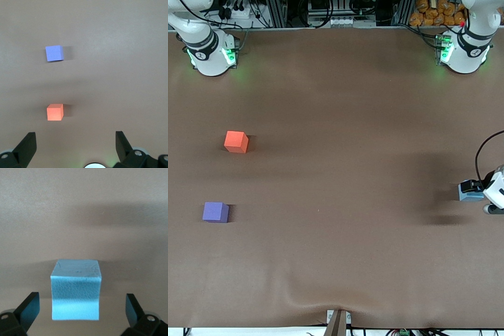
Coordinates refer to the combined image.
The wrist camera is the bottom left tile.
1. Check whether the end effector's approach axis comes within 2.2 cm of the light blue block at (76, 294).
Yes.
